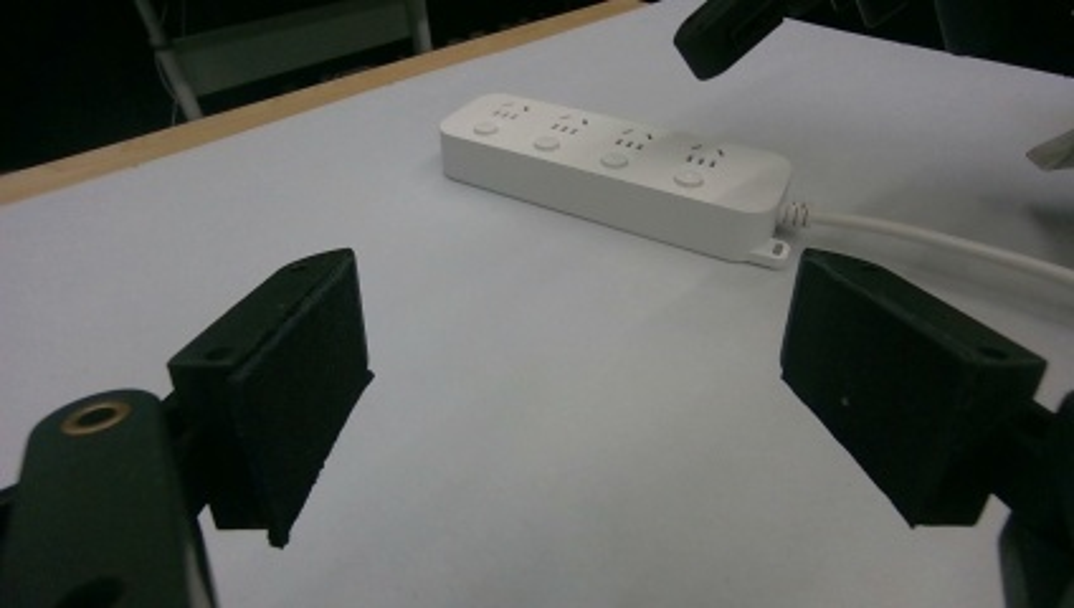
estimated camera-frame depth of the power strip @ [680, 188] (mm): 286
